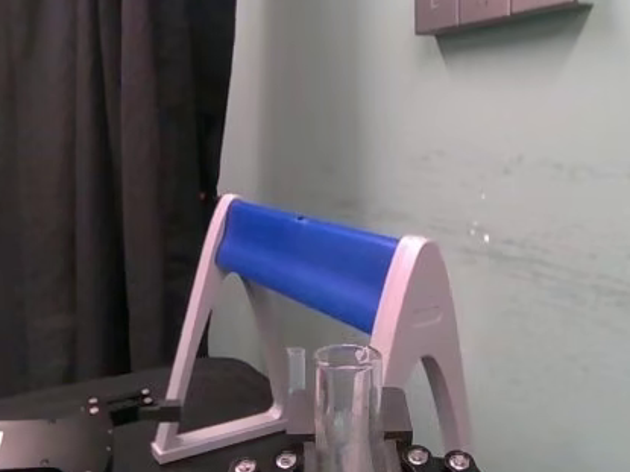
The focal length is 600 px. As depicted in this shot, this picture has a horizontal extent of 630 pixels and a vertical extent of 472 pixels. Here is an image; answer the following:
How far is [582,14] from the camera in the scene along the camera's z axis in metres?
0.686

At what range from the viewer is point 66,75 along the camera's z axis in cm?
108.7

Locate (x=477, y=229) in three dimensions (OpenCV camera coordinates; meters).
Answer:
(0.230, -0.009, 0.850)

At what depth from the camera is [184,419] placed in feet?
2.376

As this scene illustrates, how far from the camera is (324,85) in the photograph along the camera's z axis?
1132mm

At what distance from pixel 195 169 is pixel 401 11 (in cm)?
42.8

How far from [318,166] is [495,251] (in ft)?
1.489

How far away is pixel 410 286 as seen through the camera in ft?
1.292

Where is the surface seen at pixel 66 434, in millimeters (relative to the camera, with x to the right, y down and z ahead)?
(-179, 142, 435)

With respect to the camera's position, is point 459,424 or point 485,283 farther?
point 485,283

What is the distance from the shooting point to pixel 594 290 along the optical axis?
711mm

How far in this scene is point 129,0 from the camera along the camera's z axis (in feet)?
3.051

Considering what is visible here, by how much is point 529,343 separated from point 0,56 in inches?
41.45

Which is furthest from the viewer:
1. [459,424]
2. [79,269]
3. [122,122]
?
[79,269]

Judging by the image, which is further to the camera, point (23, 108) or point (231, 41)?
point (231, 41)

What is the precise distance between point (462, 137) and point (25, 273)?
874 mm

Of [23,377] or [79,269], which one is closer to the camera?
[79,269]

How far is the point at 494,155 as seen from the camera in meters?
0.814

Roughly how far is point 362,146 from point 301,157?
0.662 ft

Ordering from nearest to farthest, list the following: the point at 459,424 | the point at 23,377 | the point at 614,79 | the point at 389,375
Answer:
the point at 389,375, the point at 459,424, the point at 614,79, the point at 23,377

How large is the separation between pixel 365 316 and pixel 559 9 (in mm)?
503

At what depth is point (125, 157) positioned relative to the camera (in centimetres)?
94.8

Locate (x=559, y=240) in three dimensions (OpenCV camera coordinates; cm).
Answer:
(30.3, 0.5, 74.3)
